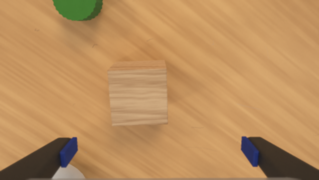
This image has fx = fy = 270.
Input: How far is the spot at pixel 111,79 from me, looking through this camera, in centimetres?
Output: I'd estimate 15.3 centimetres.
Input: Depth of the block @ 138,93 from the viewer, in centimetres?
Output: Somewhere near 15.5 centimetres.
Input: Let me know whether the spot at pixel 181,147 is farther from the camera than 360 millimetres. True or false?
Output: false
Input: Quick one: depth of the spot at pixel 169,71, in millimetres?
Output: 186 millimetres from the camera.
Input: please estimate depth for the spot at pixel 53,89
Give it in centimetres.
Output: Looks like 18.8 centimetres.
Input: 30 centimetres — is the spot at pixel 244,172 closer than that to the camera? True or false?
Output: true
